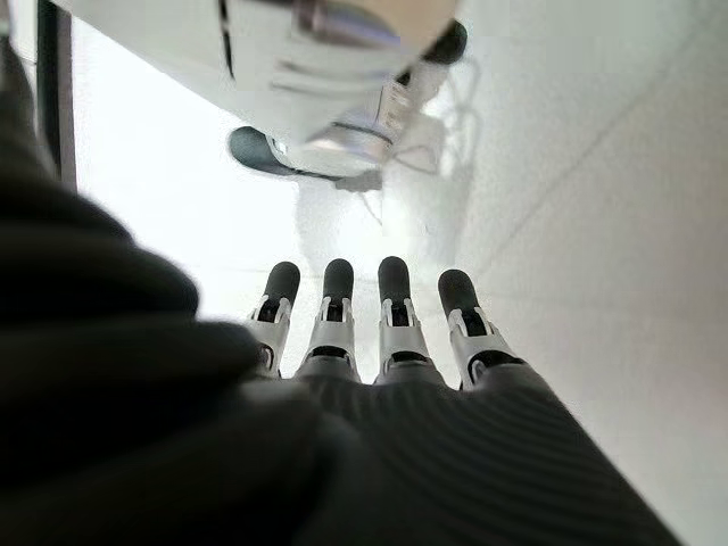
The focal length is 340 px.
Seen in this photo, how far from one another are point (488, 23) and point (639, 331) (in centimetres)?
52.7

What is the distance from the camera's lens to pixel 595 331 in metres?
0.537

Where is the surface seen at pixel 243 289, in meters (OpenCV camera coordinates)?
(-0.162, 0.024, 0.610)

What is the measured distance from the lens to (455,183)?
527 mm

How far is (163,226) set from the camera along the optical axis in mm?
598

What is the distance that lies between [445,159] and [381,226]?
14.1cm

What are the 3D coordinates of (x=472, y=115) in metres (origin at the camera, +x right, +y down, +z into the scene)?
(0.209, -0.241, 0.507)

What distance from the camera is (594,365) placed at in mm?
548

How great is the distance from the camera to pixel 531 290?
1.765ft

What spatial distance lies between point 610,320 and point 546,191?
0.758 ft

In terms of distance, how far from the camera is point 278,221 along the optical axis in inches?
22.84

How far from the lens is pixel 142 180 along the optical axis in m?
0.584

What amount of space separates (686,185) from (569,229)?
0.174 metres

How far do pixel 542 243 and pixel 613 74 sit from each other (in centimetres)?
25.3

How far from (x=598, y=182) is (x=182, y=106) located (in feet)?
2.162

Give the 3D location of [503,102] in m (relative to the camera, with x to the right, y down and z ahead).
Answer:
(0.250, -0.256, 0.497)

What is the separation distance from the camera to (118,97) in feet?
1.831

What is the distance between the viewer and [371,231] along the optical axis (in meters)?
0.562
